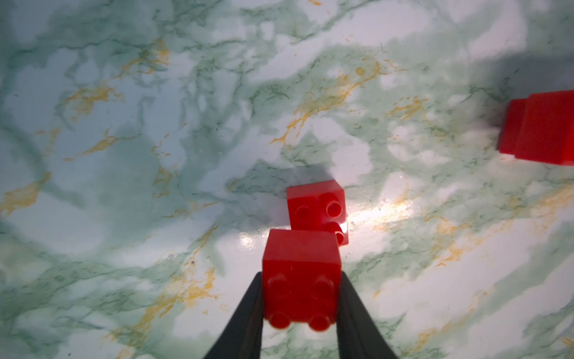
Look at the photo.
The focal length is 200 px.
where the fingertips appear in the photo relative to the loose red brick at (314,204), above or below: below
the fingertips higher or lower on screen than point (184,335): higher
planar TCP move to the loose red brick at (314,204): 10 millimetres to the right, then 21 millimetres up
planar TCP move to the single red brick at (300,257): 1 millimetre to the right, then 19 millimetres up
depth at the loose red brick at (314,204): 111 millimetres
